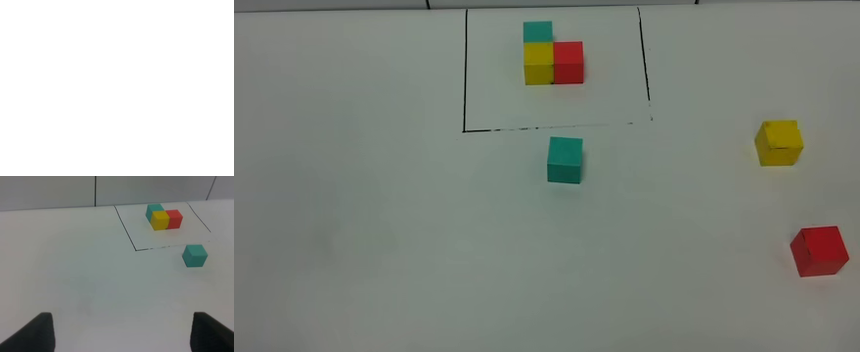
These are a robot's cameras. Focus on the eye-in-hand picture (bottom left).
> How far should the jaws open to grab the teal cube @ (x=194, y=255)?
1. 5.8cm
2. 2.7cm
1
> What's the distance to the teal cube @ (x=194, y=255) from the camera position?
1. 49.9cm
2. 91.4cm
1
